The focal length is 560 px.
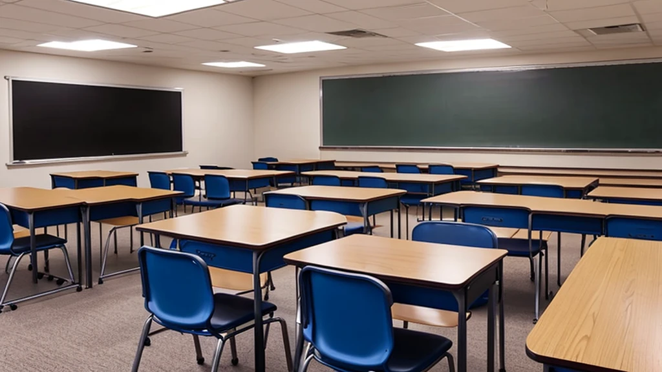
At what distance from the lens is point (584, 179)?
20.7 feet

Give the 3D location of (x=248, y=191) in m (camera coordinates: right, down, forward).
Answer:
(-1.08, 0.07, 7.31)

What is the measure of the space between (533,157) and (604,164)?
3.55 ft

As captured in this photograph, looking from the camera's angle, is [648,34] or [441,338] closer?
[441,338]

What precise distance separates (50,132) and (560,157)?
26.5 feet

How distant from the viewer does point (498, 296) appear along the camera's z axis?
8.53 ft

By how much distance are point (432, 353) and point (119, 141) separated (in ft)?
28.5

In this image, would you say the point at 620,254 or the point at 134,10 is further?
the point at 134,10

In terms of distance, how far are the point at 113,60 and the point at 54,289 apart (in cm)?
584

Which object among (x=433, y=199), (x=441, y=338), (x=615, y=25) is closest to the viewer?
(x=441, y=338)

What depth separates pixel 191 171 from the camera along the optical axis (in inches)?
317

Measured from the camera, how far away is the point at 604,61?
8.61m

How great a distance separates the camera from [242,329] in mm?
2514

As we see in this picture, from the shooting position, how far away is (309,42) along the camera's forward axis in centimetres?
786

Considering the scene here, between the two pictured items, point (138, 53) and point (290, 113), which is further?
point (290, 113)

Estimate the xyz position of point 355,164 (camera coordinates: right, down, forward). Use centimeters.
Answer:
(46, -40, 1034)

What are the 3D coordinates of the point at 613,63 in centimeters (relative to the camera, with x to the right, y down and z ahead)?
(433, -187, 855)

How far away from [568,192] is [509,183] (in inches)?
22.1

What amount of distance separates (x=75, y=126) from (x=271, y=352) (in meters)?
7.11

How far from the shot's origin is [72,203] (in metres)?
4.34

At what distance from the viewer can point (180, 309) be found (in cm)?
239

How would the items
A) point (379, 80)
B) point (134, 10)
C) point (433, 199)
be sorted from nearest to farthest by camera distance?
1. point (433, 199)
2. point (134, 10)
3. point (379, 80)

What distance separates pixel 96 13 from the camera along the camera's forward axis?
571 centimetres
